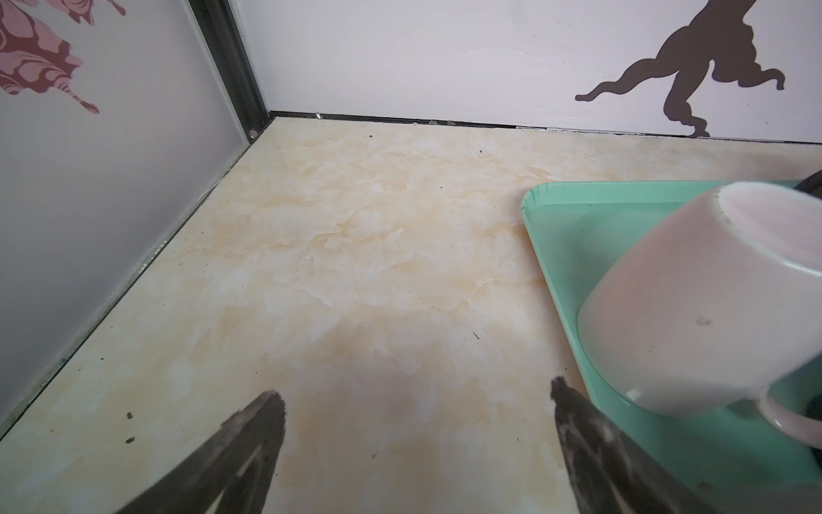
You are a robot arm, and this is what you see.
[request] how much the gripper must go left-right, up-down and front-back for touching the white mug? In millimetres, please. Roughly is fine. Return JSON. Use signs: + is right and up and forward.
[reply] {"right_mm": 127, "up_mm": 3, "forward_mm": 37}
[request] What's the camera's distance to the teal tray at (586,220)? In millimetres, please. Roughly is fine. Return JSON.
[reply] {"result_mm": 267}
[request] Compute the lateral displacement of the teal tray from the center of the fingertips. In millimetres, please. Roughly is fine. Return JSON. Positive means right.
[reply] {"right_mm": 162}
